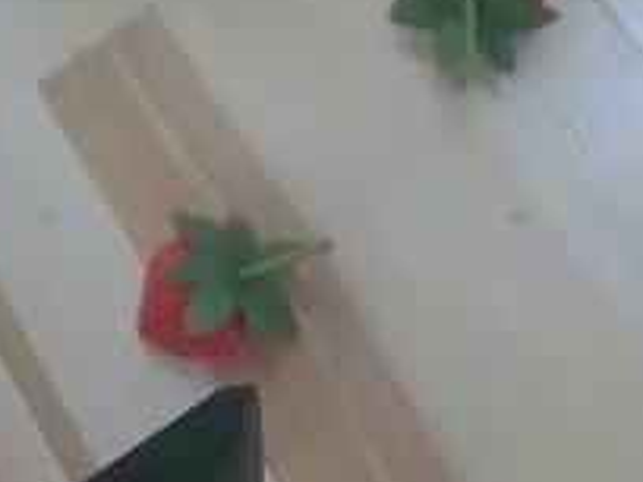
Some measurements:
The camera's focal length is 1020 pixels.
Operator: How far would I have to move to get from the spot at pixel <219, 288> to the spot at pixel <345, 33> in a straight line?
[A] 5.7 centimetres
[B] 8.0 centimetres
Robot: [B]
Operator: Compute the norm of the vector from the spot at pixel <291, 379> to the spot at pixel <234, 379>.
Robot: 1.4 centimetres
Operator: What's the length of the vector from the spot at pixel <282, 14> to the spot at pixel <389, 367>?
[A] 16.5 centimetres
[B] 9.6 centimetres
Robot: [B]
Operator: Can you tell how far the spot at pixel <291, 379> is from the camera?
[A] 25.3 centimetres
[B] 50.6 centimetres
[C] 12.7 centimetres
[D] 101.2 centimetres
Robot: [A]
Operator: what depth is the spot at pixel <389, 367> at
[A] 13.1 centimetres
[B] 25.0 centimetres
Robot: [B]
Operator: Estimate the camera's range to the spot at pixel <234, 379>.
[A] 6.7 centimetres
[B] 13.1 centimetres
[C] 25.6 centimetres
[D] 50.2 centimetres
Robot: [C]
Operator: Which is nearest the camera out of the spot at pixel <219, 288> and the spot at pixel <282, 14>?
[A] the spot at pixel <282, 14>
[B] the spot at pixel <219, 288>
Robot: [B]
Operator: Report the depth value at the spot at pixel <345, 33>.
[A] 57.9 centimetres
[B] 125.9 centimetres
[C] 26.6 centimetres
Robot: [C]
